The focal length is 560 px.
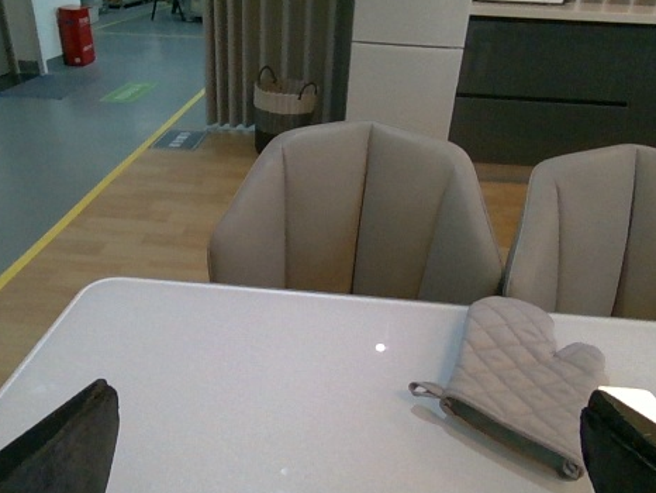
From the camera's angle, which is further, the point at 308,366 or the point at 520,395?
the point at 308,366

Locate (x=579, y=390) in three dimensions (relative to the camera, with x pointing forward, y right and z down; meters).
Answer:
(0.587, 0.260, 0.150)

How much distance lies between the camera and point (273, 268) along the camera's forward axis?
0.915 meters

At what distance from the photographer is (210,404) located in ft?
1.909

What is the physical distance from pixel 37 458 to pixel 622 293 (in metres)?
0.987

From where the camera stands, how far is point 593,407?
9.9 cm

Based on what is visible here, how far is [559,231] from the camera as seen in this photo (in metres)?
0.878

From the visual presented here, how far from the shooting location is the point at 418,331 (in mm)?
723

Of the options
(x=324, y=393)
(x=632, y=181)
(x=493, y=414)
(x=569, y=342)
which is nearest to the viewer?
(x=493, y=414)

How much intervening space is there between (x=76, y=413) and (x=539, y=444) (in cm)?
51.1

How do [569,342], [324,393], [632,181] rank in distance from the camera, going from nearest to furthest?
[324,393] < [569,342] < [632,181]

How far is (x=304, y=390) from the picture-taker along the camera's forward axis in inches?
24.02

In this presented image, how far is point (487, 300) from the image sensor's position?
0.740 meters

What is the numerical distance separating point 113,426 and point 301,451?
0.466m

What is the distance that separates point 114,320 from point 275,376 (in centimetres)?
23.8

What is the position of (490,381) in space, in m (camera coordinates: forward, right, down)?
(0.589, 0.170, 0.141)

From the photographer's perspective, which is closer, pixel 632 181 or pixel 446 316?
pixel 446 316

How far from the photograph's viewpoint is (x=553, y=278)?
2.893ft

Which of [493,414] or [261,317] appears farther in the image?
[261,317]

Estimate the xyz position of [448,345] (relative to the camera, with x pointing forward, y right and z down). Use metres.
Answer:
(0.696, 0.148, 0.123)

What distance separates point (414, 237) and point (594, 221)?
0.273 meters

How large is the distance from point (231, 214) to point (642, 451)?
823 mm

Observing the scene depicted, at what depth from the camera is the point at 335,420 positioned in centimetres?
57.2
